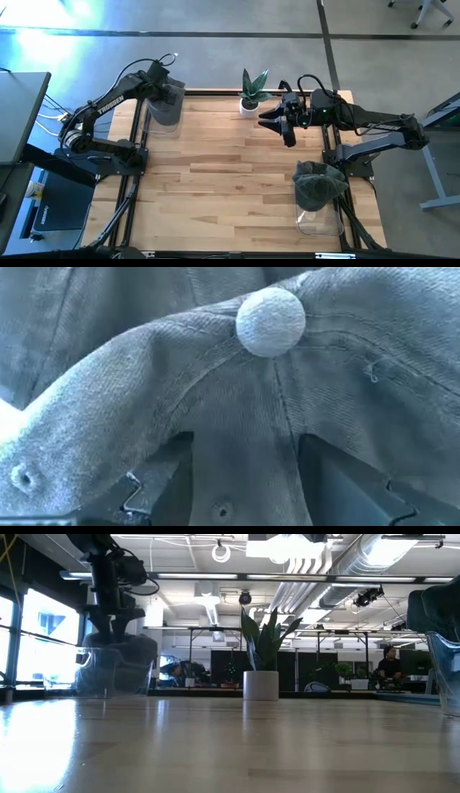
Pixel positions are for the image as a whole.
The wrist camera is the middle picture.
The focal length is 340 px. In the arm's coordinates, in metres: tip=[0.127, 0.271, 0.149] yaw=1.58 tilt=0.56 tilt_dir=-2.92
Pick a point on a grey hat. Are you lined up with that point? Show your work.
Grey hat: pixel (305, 380)
Going straight down, the gripper lands at: (253, 451)
Gap right in the picture ≈ 0.016 m
Gap up in the picture ≈ 0.020 m
Picture right, in the arm's axes = (cos(yaw), sin(yaw)) = (cos(1.58), sin(1.58)) = (-0.009, 1.000)
Picture up, in the arm's axes = (-sin(yaw), cos(yaw)) = (-1.000, -0.009)
Move = gap right * picture right + gap up * picture up = 0.016 * (-0.009, 1.000) + 0.020 * (-1.000, -0.009) = (-0.020, 0.016) m
Target = tip + move = (0.127, 0.271) + (-0.020, 0.016) = (0.107, 0.287) m
Distance to move = sqrt((-0.020)^2 + 0.016^2) = 0.026 m
Lined up (within 0.02 m)? 0.026 >= 0.02, so no
